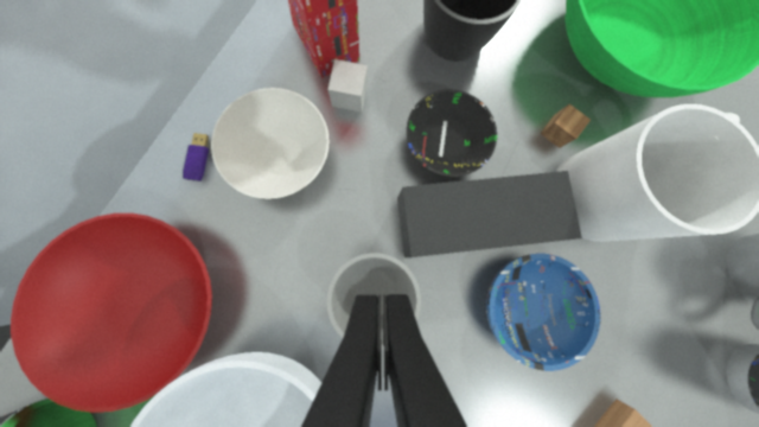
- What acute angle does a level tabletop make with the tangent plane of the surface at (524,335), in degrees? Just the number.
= 28
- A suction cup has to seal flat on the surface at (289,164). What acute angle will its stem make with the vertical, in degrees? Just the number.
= 1
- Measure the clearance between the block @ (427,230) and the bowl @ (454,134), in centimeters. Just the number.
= 0.8
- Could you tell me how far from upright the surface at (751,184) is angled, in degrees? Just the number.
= 0
